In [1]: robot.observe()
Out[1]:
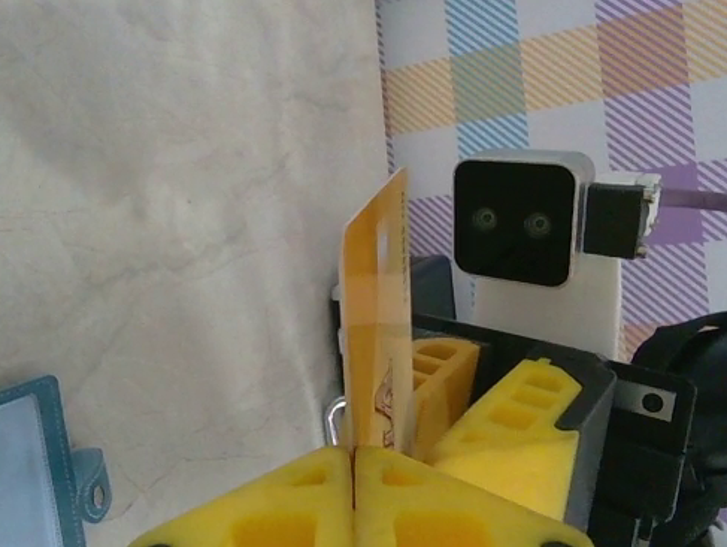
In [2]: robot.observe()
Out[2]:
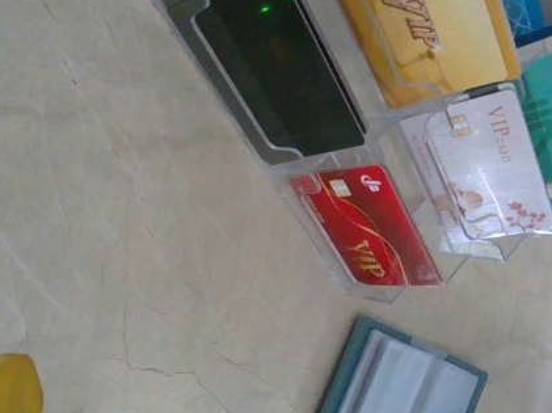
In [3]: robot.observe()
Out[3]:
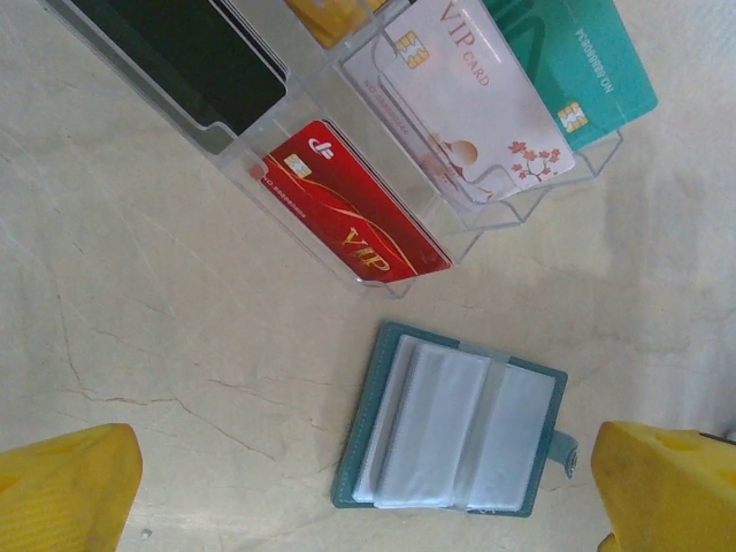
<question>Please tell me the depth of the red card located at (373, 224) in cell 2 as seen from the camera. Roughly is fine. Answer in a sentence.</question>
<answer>The distance from the camera to the red card located at (373, 224) in cell 2 is 0.26 metres.</answer>
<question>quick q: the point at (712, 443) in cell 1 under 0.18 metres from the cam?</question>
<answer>nope</answer>
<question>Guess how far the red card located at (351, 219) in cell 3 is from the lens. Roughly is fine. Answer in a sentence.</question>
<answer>Relative to the camera, the red card located at (351, 219) in cell 3 sits at a depth of 0.20 metres.</answer>
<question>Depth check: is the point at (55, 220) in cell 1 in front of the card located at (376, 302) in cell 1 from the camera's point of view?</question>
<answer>nope</answer>
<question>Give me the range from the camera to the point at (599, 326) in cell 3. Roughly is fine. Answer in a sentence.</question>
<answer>From the lens, the point at (599, 326) in cell 3 is about 0.35 metres away.</answer>
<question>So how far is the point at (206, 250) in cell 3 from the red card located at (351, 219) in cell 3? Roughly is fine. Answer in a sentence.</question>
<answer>A straight line from the point at (206, 250) in cell 3 to the red card located at (351, 219) in cell 3 would be 0.07 metres long.</answer>
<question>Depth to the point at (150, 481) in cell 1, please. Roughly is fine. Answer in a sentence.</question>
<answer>The point at (150, 481) in cell 1 has a depth from the camera of 0.34 metres.</answer>
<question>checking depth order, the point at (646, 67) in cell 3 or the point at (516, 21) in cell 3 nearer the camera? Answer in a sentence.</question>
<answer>In the comparison between the point at (646, 67) in cell 3 and the point at (516, 21) in cell 3, the closer to the camera is the point at (516, 21) in cell 3.</answer>
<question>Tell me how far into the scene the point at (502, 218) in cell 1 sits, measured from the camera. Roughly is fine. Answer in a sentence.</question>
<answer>Looking through the camera, the point at (502, 218) in cell 1 is about 0.20 metres away.</answer>
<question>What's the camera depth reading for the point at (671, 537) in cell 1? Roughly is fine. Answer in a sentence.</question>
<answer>The camera sees the point at (671, 537) in cell 1 at a depth of 0.25 metres.</answer>
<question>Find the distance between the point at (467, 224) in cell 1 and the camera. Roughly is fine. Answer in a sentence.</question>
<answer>The distance between the lens and the point at (467, 224) in cell 1 is 0.20 metres.</answer>
